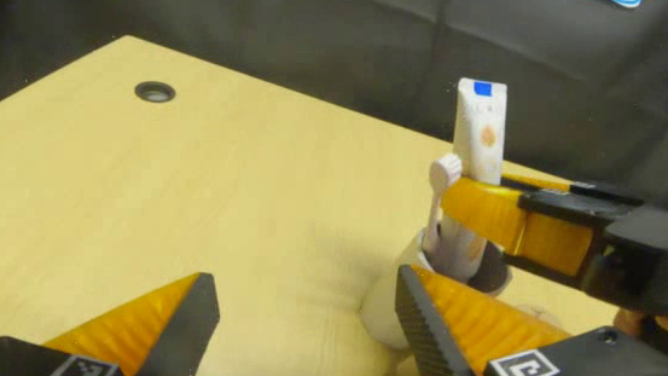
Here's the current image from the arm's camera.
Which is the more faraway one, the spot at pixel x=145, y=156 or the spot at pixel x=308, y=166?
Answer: The spot at pixel x=308, y=166
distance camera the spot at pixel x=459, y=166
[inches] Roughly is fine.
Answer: 10 inches
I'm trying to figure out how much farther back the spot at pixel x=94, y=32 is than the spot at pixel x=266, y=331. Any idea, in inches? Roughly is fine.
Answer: 14 inches
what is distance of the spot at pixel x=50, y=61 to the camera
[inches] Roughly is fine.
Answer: 28 inches
